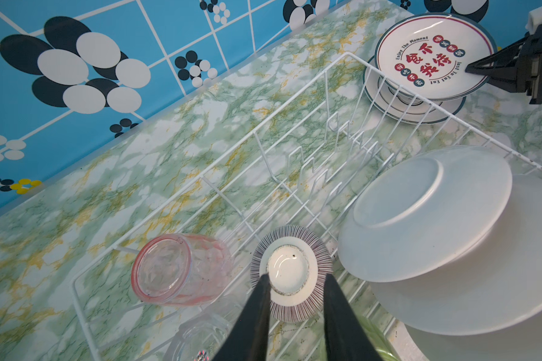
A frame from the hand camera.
> What left-right shift would put the TCP in line with the pink tumbler at 181,269? No need to be exact. Reply in plain English.
About 12 cm to the left.
> i need the depth for the pink tumbler at 181,269
No need to be exact. Reply in plain English.
It's 21 cm away.
> How far ahead of your fingertips is the dish rack at 295,173, counting only the way the gripper faces? No need to be exact. Reply in plain English.
About 27 cm along the axis.
